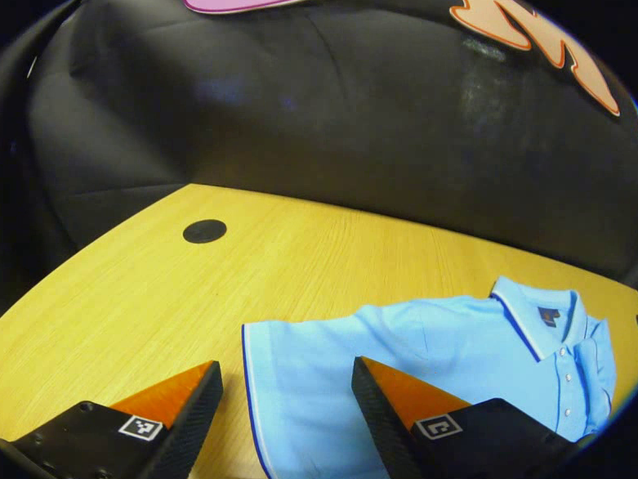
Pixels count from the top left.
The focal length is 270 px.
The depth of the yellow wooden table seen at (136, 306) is 6.6 inches.
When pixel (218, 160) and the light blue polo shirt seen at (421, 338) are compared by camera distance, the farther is pixel (218, 160).
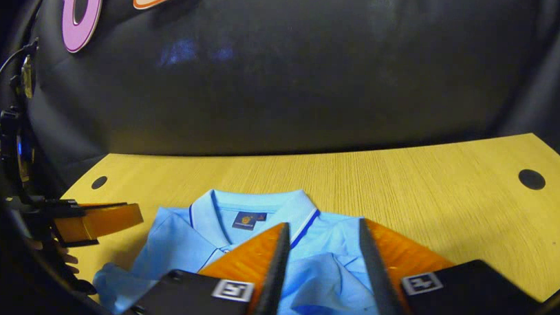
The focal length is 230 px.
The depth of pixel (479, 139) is 11.7 inches.
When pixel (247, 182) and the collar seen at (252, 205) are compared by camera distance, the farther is pixel (247, 182).
